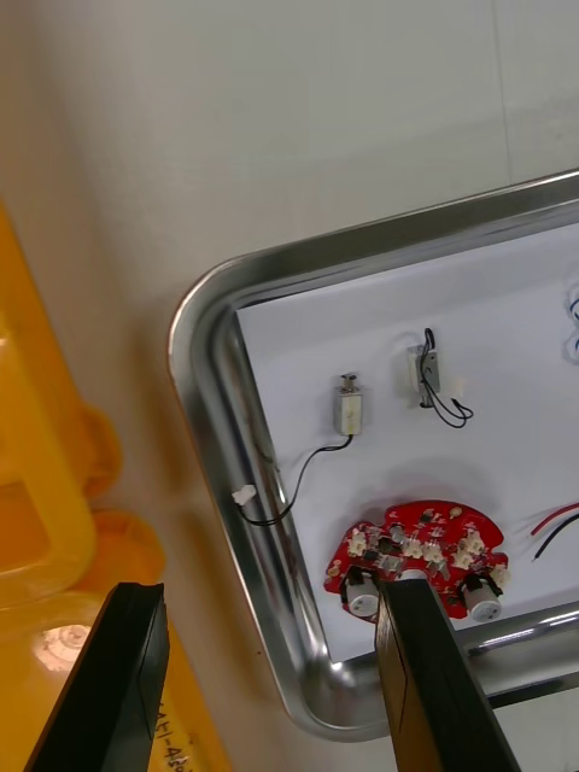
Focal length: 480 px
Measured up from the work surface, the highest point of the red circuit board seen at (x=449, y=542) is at 21 mm.
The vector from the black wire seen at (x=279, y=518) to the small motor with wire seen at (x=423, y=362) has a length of 101 mm.
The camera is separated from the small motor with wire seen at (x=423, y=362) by 221 mm.
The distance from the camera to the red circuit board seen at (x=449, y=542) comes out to 235 mm.
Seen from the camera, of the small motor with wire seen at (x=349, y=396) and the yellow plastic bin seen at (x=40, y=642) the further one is the yellow plastic bin.
